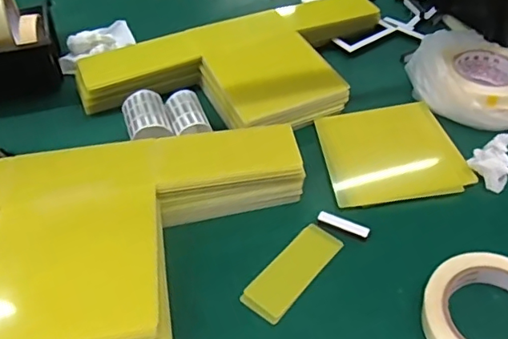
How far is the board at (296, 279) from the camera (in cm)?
48.0
